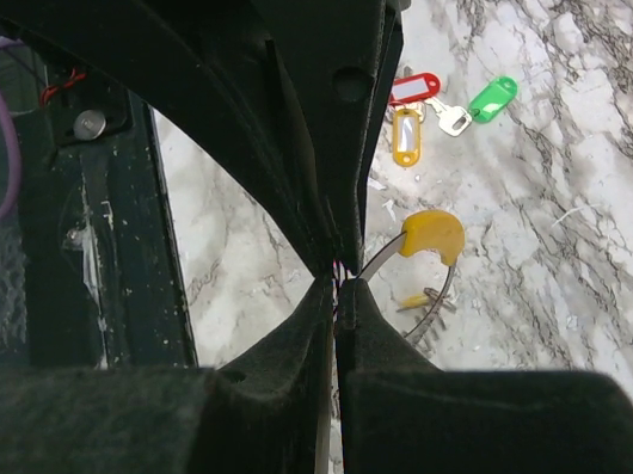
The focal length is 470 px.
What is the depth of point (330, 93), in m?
0.09
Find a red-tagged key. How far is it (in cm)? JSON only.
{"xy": [416, 87], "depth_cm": 39.3}
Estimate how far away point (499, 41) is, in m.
0.40
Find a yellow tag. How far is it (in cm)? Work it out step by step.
Pixel: (405, 141)
Edge pixels: (406, 109), (406, 166)
Span in the image = 166 - 109 = 57 px
Physical span ≈ 4.9 cm
Depth = focal length · physical span / span in the image = 470 · 4.9 / 57 = 40.4 cm
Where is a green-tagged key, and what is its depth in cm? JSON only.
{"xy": [498, 93], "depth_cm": 38.5}
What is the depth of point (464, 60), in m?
0.40
